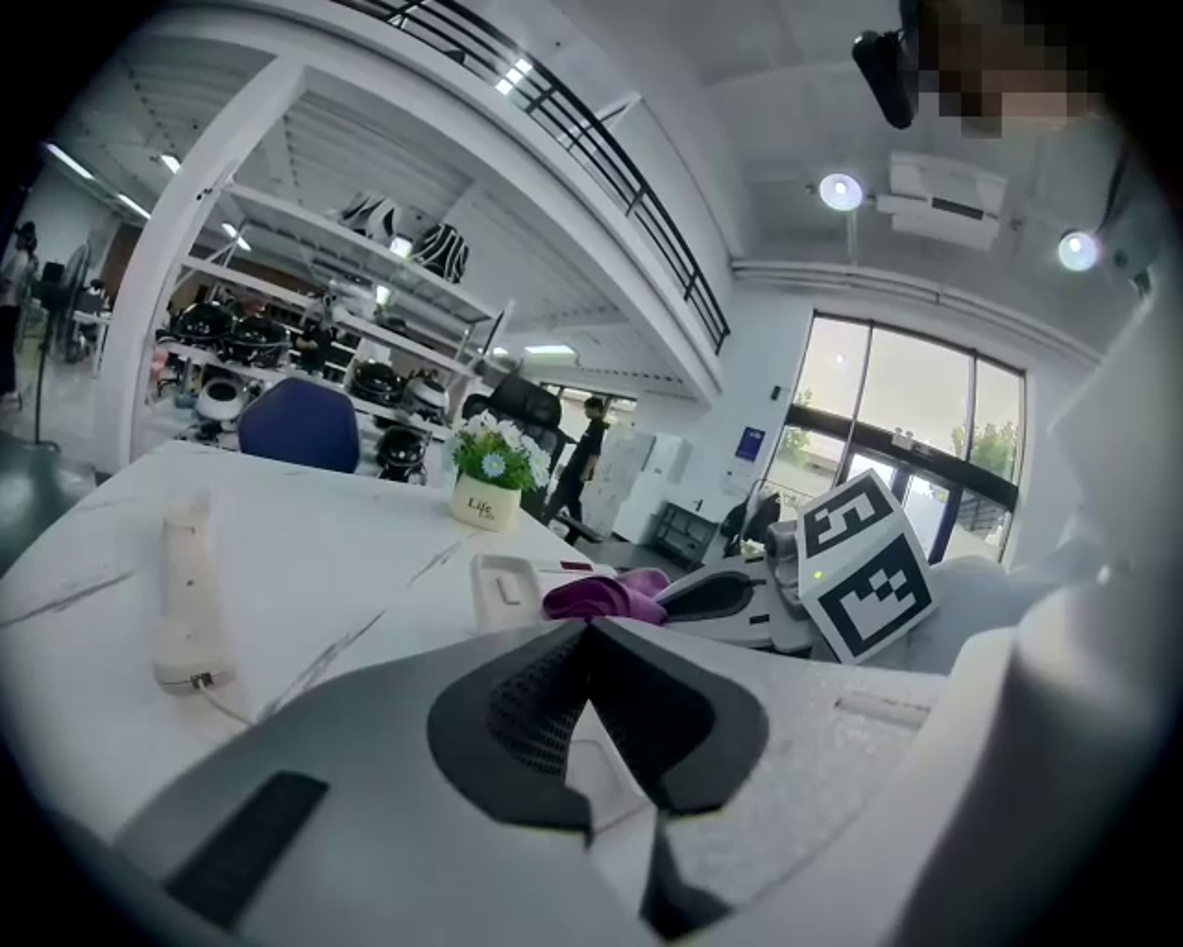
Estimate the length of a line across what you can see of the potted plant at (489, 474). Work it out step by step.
True size ≈ 15.0 cm
Endpoints: (451, 442), (519, 500)
Size in the image = √((519 − 451)² + (500 − 442)²) = 89 px
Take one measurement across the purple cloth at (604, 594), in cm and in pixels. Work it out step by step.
True size ≈ 7.7 cm
Endpoints: (552, 591), (653, 597)
Size in the image = √((653 − 552)² + (597 − 591)²) = 101 px
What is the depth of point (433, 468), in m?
2.14
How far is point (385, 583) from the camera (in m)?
0.23
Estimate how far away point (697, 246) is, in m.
2.91
